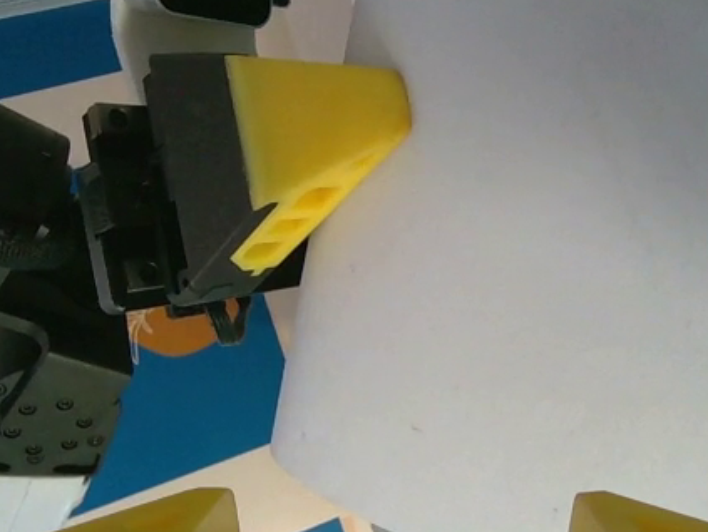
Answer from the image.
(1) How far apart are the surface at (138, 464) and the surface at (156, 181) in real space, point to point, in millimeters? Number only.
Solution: 729
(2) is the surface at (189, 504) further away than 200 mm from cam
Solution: no
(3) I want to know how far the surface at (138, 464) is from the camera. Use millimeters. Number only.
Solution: 833
